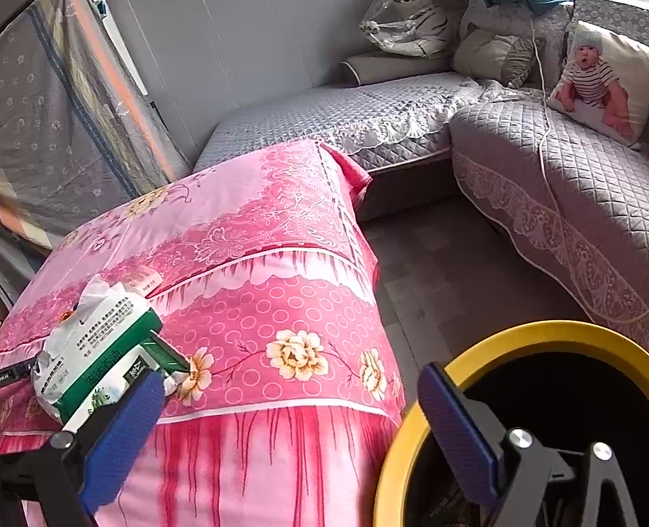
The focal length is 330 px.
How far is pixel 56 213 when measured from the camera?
1.369m

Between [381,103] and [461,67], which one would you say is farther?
[461,67]

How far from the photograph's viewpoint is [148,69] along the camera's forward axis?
1.510 metres

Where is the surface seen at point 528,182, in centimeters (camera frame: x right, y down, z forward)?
(50.0, -19.9, 68.8)

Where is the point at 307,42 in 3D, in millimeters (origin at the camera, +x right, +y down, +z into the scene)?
(-65, -1279, 1624)

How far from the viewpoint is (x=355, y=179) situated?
0.736m

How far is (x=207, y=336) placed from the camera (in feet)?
0.924

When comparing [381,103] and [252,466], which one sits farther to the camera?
[381,103]

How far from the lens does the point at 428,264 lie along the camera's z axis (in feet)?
3.568

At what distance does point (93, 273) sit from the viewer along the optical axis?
0.476 m

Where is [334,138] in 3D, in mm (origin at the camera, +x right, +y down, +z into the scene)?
(38, -406, 1036)

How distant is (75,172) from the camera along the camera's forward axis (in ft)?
4.217

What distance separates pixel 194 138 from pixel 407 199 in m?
1.364

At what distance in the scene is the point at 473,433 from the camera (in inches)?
2.96

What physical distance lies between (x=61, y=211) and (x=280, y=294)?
69.25 inches

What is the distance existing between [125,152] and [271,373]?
1.519m

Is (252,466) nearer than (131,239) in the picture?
Yes

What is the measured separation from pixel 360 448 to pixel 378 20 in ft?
6.042

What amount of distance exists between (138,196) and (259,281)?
1.462 metres

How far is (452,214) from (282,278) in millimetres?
1087

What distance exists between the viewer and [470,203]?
1255mm

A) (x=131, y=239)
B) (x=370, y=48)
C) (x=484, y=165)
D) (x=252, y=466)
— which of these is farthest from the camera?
(x=370, y=48)

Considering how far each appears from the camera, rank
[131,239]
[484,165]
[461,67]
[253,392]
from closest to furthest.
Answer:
1. [253,392]
2. [131,239]
3. [484,165]
4. [461,67]
